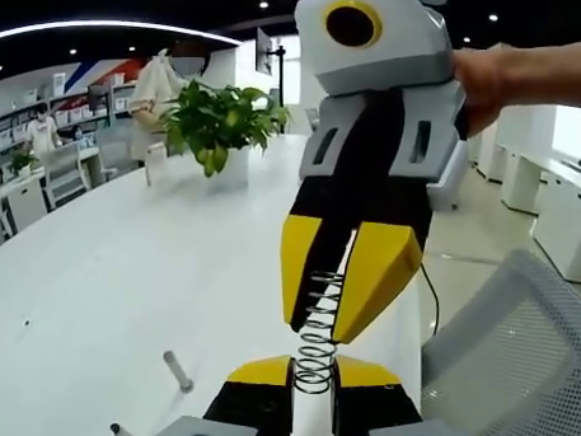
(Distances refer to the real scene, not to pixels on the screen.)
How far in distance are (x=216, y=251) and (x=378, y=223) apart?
0.430m

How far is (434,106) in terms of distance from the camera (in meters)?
0.105

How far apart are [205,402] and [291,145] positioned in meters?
1.404

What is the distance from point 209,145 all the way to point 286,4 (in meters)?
4.876

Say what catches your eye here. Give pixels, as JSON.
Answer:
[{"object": "spring", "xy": [317, 343]}, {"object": "mesh chair", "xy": [539, 374]}]

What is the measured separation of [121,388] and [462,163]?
0.364 m

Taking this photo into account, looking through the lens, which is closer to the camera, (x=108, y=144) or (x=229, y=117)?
(x=229, y=117)

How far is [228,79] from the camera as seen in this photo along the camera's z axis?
5.342 metres

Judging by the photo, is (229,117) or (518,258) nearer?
(518,258)

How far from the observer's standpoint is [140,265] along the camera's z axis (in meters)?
0.443

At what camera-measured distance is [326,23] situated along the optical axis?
0.340 feet

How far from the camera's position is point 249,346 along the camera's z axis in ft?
0.944

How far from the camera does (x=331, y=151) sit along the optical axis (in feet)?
0.429

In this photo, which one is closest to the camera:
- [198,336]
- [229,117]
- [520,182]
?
[198,336]

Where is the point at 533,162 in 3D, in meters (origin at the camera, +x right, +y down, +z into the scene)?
(2.765, -0.719, 2.111)

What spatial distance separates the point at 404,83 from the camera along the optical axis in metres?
0.117

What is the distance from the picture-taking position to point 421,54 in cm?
9.7

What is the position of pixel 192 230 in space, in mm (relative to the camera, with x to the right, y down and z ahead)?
(-214, 25, 560)
